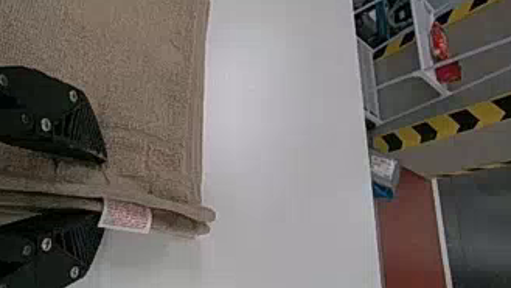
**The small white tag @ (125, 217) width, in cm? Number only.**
1.8

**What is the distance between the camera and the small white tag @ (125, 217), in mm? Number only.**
204

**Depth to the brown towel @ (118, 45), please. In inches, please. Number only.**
9.7

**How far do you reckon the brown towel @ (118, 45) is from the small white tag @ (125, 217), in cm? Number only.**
12.9

